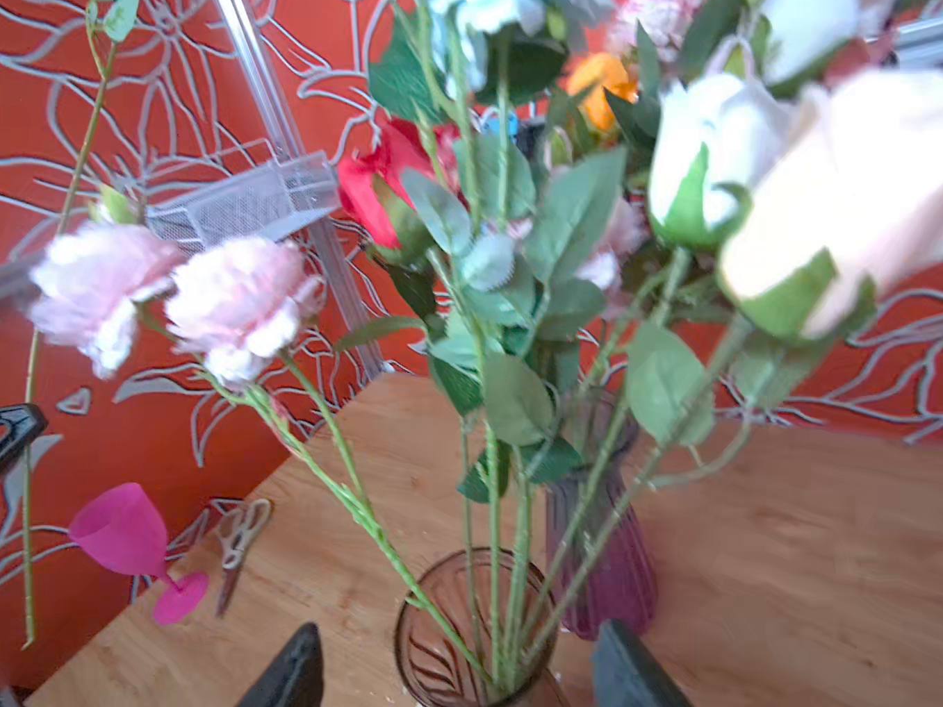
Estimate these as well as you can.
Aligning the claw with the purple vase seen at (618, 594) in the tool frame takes 14.1 centimeters to the right and 26.8 centimeters down.
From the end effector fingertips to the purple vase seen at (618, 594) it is 38.7 centimeters.
